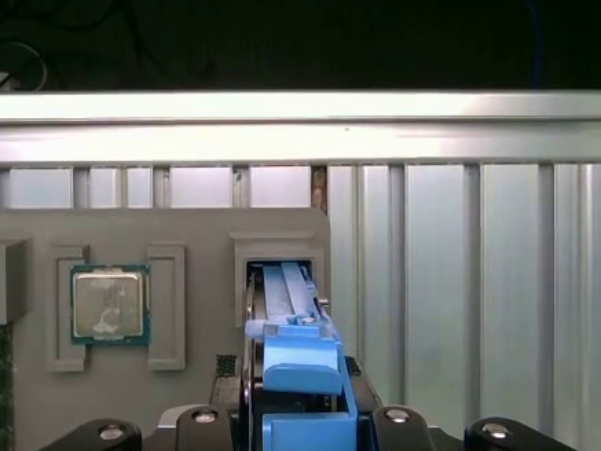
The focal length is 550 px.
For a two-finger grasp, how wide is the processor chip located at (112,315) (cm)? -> 3.4
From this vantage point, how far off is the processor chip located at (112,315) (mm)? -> 253
